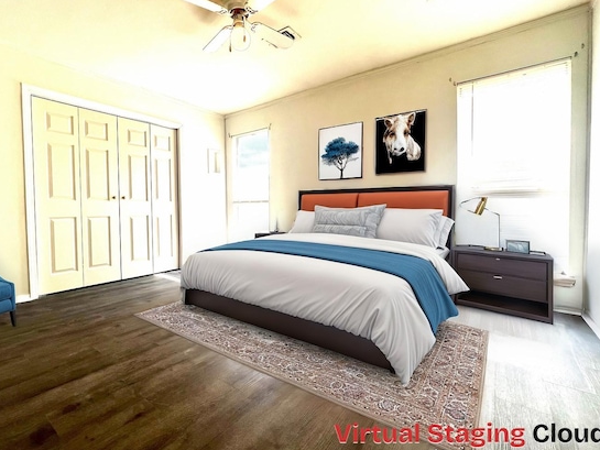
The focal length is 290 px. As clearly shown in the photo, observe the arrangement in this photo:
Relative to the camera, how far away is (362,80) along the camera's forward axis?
3.96 m

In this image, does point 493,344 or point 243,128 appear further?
point 243,128

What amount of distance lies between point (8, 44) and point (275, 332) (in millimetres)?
4003

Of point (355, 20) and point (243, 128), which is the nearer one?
point (355, 20)

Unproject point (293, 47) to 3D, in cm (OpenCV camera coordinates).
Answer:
(-9, -195, 316)

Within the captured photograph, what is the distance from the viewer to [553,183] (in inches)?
117

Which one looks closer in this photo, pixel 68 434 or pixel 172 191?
pixel 68 434

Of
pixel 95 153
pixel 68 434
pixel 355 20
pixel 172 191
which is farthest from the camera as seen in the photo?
pixel 172 191

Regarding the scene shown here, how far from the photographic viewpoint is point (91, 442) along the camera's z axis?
1255 mm

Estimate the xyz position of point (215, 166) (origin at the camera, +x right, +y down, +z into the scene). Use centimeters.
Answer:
(-157, -108, 522)

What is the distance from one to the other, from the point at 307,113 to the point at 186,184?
2.28 meters

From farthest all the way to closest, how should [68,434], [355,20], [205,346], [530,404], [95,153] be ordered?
[95,153], [355,20], [205,346], [530,404], [68,434]

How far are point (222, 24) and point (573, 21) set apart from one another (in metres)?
3.22

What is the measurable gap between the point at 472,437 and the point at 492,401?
35 cm

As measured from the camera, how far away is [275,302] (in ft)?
7.27

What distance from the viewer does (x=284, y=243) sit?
289cm

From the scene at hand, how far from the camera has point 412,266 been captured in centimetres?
218

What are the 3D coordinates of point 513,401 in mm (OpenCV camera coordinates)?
(1121, 930, 1649)

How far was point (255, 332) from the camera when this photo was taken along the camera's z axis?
7.86 ft

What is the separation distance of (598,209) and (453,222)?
109 centimetres

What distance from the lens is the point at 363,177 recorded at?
407cm

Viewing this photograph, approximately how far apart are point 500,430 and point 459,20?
327cm

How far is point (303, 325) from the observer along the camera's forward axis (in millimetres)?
2179
